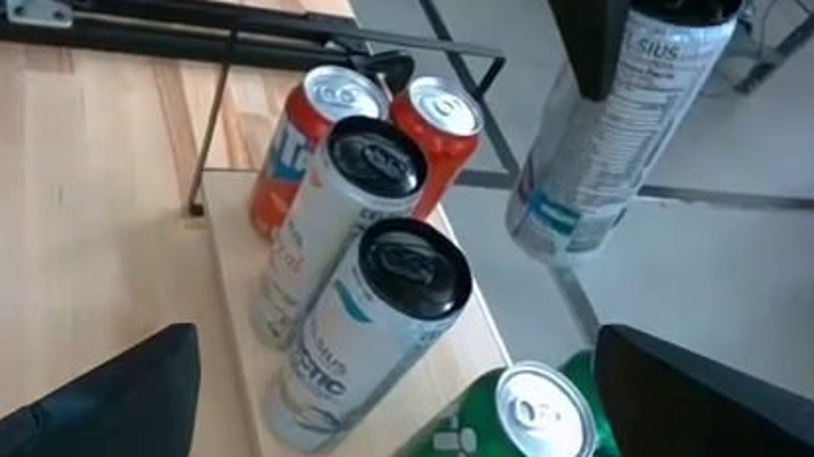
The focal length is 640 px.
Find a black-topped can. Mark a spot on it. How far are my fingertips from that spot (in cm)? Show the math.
Where the fingertips would meet: pixel (416, 359), depth ≈ 10.9 cm
Black-topped can: pixel (395, 292), depth ≈ 26.6 cm
Ahead = object depth - fingertip depth = 26.6 - 10.9 = 15.7 cm
Right of the fingertips ≈ 0.6 cm
Down from the fingertips ≈ -0.1 cm
Total distance = sqrt(ahead^2 + right^2 + down^2) = sqrt(15.7^2 + 0.6^2 + (-0.1)^2) = 15.7 cm
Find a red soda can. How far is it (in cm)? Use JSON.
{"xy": [334, 95], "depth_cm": 38.7}
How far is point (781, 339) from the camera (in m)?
2.125
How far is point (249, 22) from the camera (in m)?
0.654
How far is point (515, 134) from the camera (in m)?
2.295
